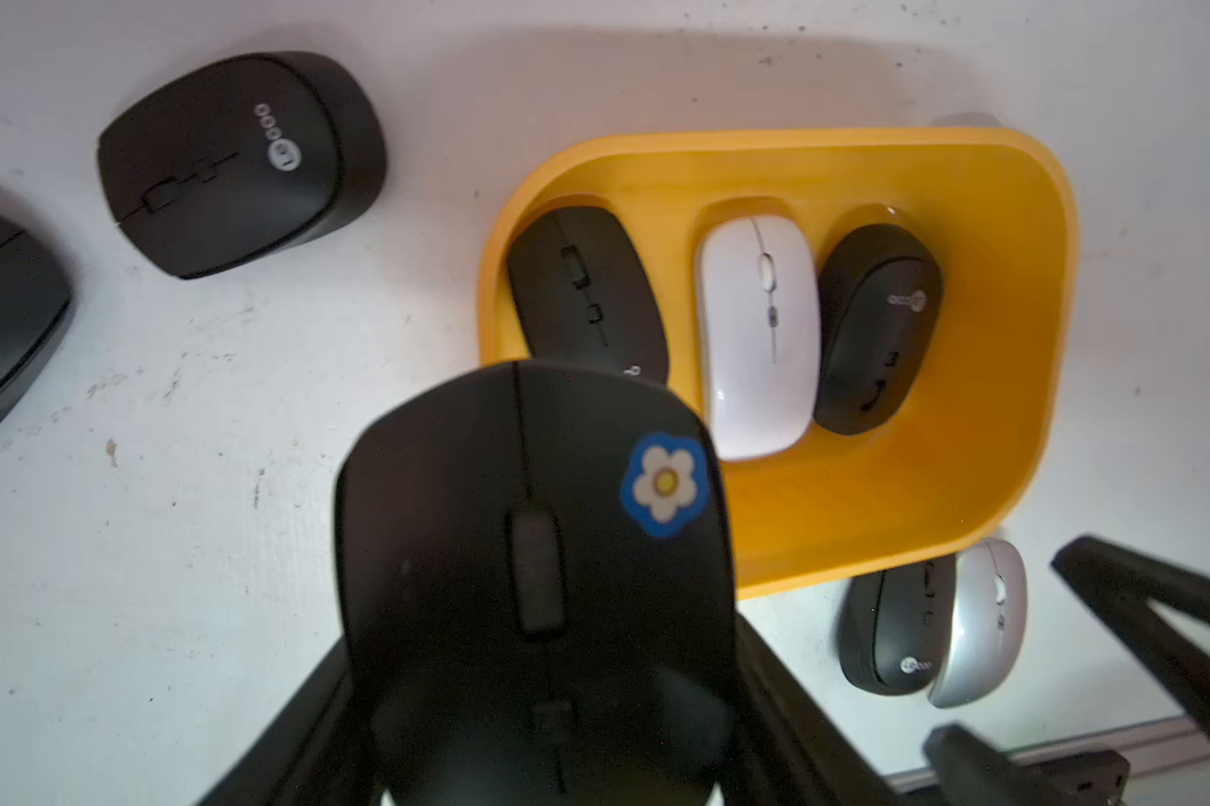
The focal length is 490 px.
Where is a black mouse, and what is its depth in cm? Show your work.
Pixel: (242, 163)
Edge pixels: (109, 205), (374, 112)
Apparent size = √((374 − 109)² + (205 − 112)²) = 281 px
Actual size ≈ 9.7 cm
Depth = focal length × actual size ÷ apparent size = 490 × 9.7 ÷ 281 = 16.9 cm
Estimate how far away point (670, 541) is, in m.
0.073
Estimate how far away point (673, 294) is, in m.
0.234
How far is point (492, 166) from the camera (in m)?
0.209
